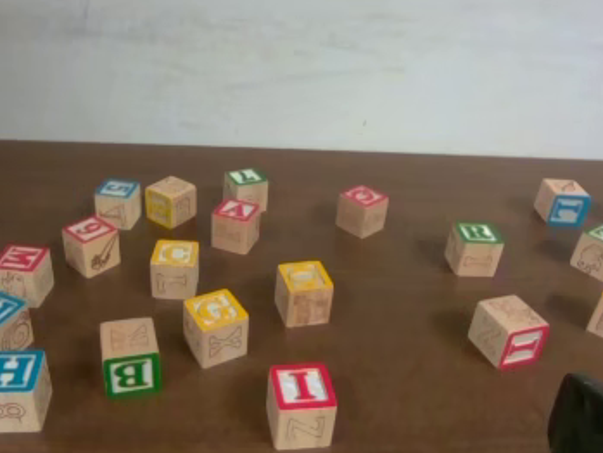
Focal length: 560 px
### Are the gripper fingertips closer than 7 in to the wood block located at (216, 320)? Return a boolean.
false

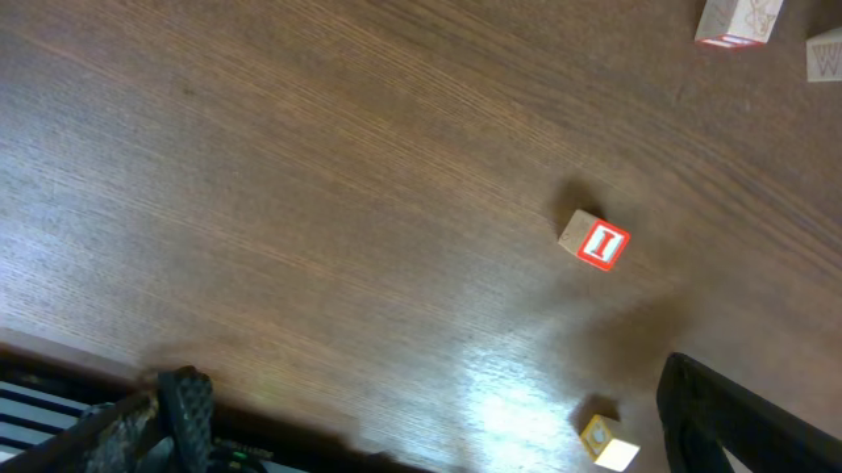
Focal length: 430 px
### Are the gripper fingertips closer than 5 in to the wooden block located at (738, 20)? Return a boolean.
false

